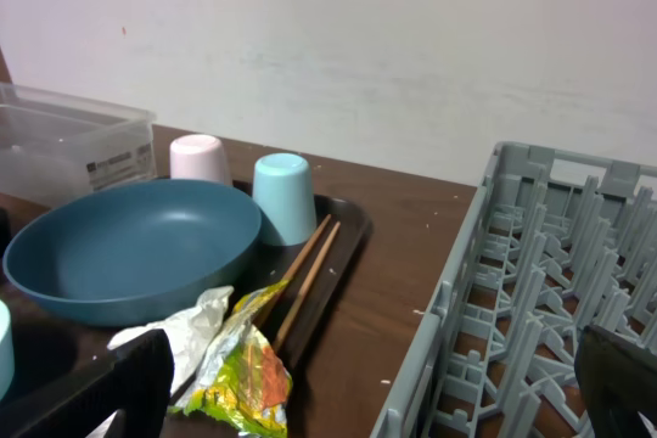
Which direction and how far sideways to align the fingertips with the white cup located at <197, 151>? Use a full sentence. In the left-right direction, the white cup located at <197, 151> is displaced from the claw by 202mm left.
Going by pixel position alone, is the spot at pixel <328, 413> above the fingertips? No.
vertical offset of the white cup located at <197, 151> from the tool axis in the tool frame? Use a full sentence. The up/down move of the end effector in its own frame that lines it up with the white cup located at <197, 151> is 44mm down.
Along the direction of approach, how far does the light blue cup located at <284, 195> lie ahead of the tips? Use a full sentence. Looking down the gripper's axis, the fingertips are behind the light blue cup located at <284, 195> by 307mm.
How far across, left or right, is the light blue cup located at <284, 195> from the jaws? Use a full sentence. The TCP must translate sideways to align with the light blue cup located at <284, 195>, by 97mm left.
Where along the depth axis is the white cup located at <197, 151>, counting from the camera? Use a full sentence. The distance from the camera to the white cup located at <197, 151> is 439mm.
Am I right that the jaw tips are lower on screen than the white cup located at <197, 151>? Yes.
